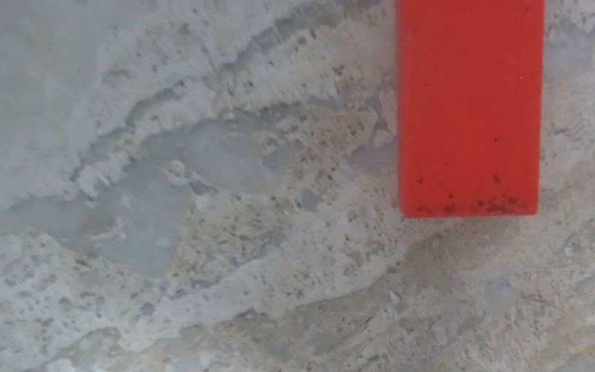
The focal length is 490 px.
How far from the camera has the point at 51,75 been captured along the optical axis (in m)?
0.120

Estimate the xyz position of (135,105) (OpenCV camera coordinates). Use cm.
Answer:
(-3.1, -1.5, 11.8)

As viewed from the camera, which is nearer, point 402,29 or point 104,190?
point 402,29

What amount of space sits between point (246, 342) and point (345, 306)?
0.079ft

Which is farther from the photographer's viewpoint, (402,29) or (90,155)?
(90,155)

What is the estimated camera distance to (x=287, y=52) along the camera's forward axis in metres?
0.114

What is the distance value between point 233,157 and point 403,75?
0.041 m

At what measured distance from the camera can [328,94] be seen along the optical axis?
0.372 feet

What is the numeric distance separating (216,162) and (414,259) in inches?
1.90

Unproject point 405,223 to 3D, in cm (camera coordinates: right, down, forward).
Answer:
(2.5, 0.8, 11.3)

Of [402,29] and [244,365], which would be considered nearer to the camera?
[402,29]

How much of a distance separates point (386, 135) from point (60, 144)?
67 mm

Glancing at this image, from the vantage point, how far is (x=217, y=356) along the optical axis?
0.394 ft

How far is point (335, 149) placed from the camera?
0.114 m

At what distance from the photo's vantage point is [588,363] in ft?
0.360

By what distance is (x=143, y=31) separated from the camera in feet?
0.384

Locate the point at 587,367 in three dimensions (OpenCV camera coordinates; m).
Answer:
(0.074, 0.044, 0.110)

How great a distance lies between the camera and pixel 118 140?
0.391 feet

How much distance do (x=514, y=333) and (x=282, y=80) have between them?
78 mm

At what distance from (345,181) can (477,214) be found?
3.2cm

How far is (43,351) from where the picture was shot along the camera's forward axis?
4.89 inches
